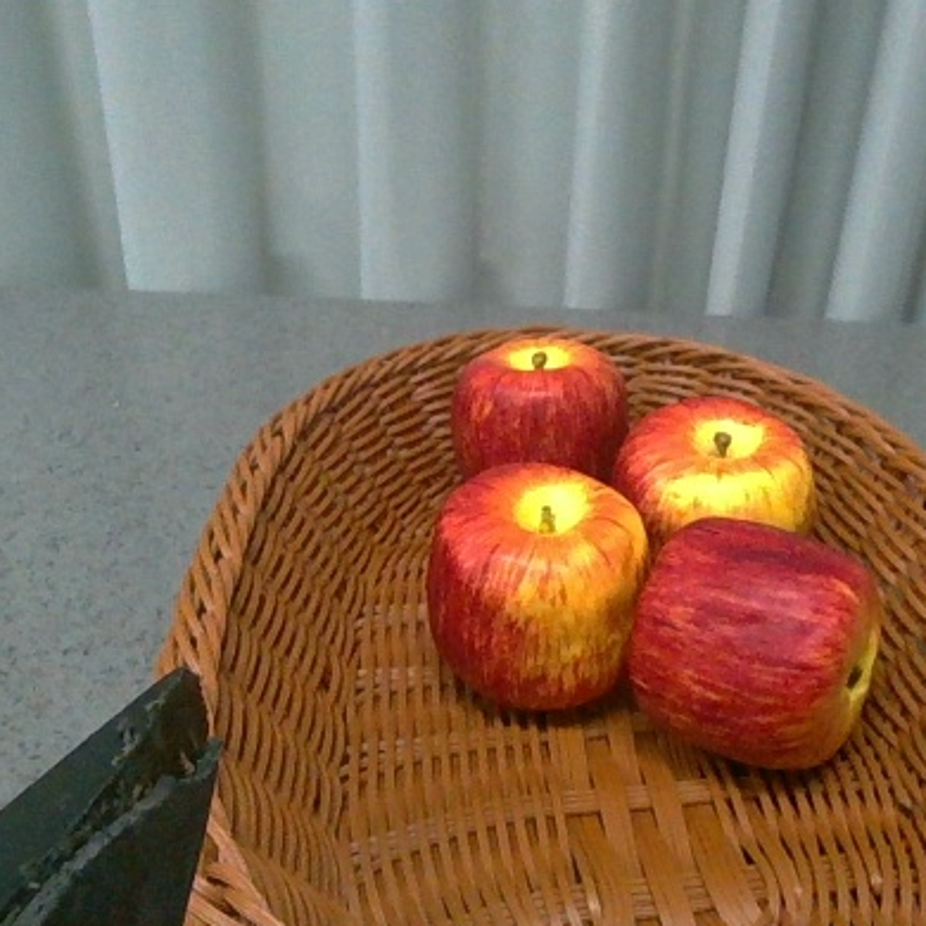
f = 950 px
* **the apple @ (756, 630) depth from viewpoint (cm):** 24.2
* **the apple @ (756, 630) width estimate (cm):** 6.8
